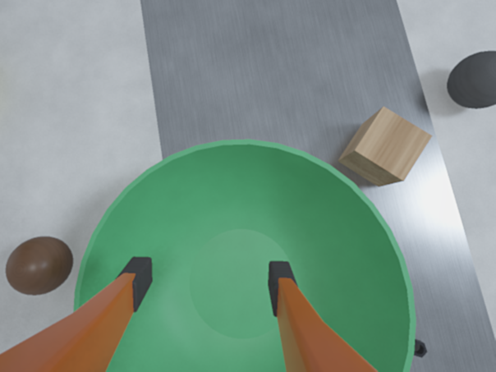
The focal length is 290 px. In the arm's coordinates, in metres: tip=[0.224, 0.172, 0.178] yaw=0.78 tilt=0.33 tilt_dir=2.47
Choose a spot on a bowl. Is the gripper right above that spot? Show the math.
Bowl: pixel (227, 252)
Going straight down, the gripper lands at: (225, 249)
Error right in the picture ~ 0.001 m
Error up in the picture ~ -0.002 m
Picture right, in the arm's axes = (cos(yaw), sin(yaw)) = (cos(0.78), sin(0.78)) = (0.711, 0.703)
Picture up, in the arm's axes = (-sin(yaw), cos(yaw)) = (-0.703, 0.711)
Move = error right * picture right + error up * picture up = 0.001 * (0.711, 0.703) + (-0.002) * (-0.703, 0.711) = (0.002, -0.001) m
New position = tip + move = (0.224, 0.172) + (0.002, -0.001) = (0.226, 0.171) m
Distance to move = sqrt(0.002**2 + (-0.001)**2) = 0.002 m
Lined up (within 0.02 m)? 0.002 < 0.02, so yes
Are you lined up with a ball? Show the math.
Ball: pixel (39, 265)
Going straight down, the gripper lands at: (225, 249)
Error right in the picture ~ -0.118 m
Error up in the picture ~ -0.011 m
Picture right, in the arm's axes = (cos(yaw), sin(yaw)) = (cos(0.78), sin(0.78)) = (0.711, 0.703)
Picture up, in the arm's axes = (-sin(yaw), cos(yaw)) = (-0.703, 0.711)
Move = error right * picture right + error up * picture up = -0.118 * (0.711, 0.703) + (-0.011) * (-0.703, 0.711) = (-0.076, -0.091) m
New position = tip + move = (0.224, 0.172) + (-0.076, -0.091) = (0.148, 0.081) m
Distance to move = sqrt((-0.076)**2 + (-0.091)**2) = 0.119 m
Lined up (within 0.02 m)? 0.119 >= 0.02, so no
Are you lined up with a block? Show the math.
Block: pixel (385, 148)
Going straight down, the gripper lands at: (225, 249)
Error right in the picture ~ 0.104 m
Error up in the picture ~ 0.071 m
Picture right, in the arm's axes = (cos(yaw), sin(yaw)) = (cos(0.78), sin(0.78)) = (0.711, 0.703)
Picture up, in the arm's axes = (-sin(yaw), cos(yaw)) = (-0.703, 0.711)
Move = error right * picture right + error up * picture up = 0.104 * (0.711, 0.703) + 0.071 * (-0.703, 0.711) = (0.024, 0.124) m
New position = tip + move = (0.224, 0.172) + (0.024, 0.124) = (0.248, 0.296) m
Distance to move = sqrt(0.024**2 + 0.124**2) = 0.126 m
Lined up (within 0.02 m)? 0.126 >= 0.02, so no
